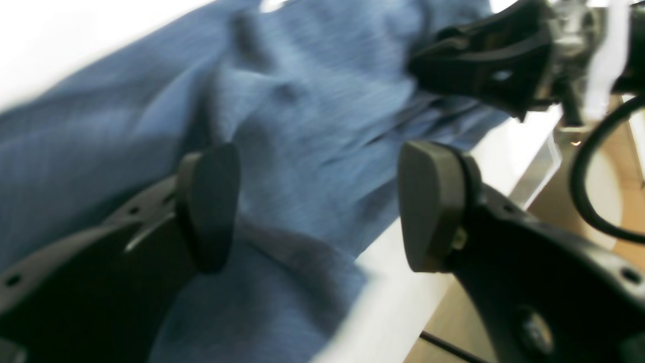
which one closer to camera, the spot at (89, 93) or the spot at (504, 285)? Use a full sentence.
Of the spot at (89, 93) and the spot at (504, 285), the one in front from the camera's view is the spot at (504, 285).
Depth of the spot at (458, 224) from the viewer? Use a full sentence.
Judging by eye, the spot at (458, 224) is 3.0 inches from the camera.
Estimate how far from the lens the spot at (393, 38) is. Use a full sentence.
Judging by eye, the spot at (393, 38) is 8.8 inches from the camera.
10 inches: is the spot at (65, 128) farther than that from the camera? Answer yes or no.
No.
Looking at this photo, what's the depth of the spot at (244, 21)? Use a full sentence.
From where the picture was taken, the spot at (244, 21) is about 6.7 inches away.
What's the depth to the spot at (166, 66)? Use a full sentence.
The photo places the spot at (166, 66) at a depth of 5.9 inches.
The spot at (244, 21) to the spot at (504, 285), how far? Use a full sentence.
The spot at (504, 285) lies at a distance from the spot at (244, 21) of about 6.9 inches.
